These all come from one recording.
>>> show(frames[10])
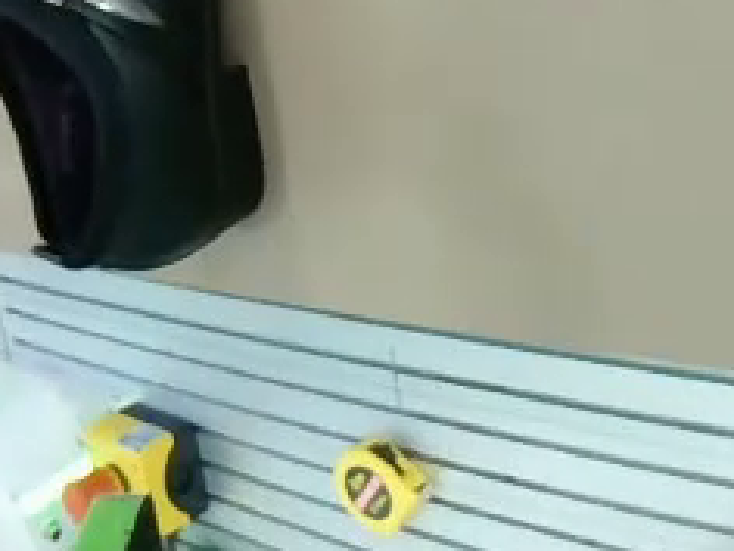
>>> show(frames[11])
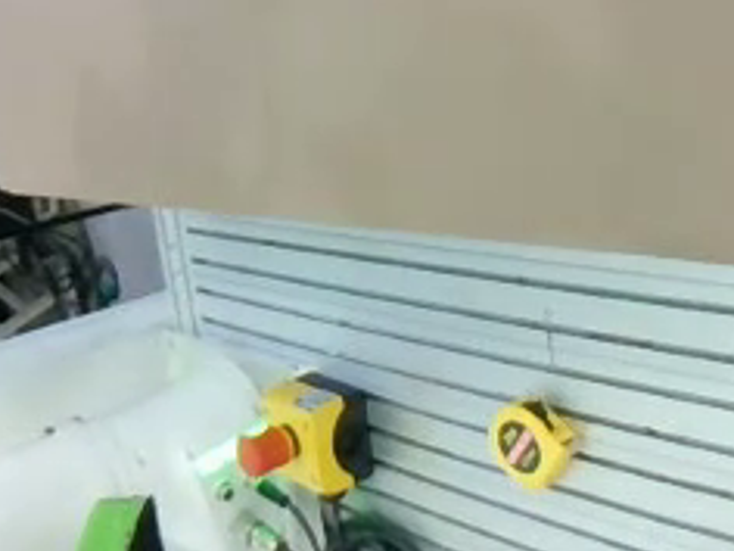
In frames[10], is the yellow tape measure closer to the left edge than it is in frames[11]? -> yes
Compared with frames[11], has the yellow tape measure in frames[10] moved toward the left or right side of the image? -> left
